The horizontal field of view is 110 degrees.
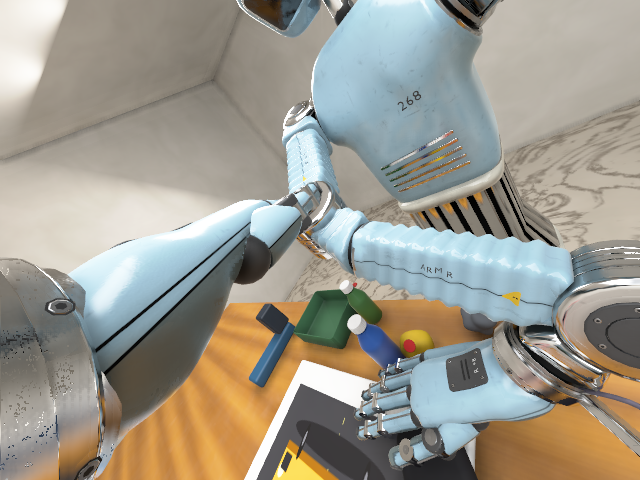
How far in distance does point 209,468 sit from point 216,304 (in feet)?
2.35

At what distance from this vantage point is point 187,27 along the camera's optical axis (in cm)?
176.9

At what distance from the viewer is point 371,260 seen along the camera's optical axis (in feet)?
0.78

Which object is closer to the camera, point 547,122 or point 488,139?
point 488,139

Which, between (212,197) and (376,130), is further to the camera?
(212,197)

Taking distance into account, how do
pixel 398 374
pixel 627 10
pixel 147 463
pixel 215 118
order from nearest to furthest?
pixel 398 374, pixel 147 463, pixel 627 10, pixel 215 118

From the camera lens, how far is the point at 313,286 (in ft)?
8.01

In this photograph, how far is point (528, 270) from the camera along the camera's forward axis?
150 millimetres

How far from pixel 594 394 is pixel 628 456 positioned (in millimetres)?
148

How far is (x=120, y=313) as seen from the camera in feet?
0.16

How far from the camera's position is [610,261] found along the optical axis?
137 mm

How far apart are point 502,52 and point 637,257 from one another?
2.16 m

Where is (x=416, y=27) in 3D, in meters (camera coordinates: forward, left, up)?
(0.307, -0.132, 0.290)

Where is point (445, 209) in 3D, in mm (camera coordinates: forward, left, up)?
(499, -279, 68)

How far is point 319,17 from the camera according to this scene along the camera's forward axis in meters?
1.82

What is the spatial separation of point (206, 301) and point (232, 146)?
2978mm

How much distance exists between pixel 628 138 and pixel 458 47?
1.85 metres

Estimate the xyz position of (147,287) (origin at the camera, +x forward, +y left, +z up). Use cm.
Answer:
(5.6, 4.3, -1.2)

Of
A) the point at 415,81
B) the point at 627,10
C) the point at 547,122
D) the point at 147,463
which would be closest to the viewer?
the point at 415,81

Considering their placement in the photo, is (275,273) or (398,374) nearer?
(398,374)

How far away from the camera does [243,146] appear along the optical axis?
2736mm

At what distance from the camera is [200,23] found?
1.83 m

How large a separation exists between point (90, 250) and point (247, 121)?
212.3cm
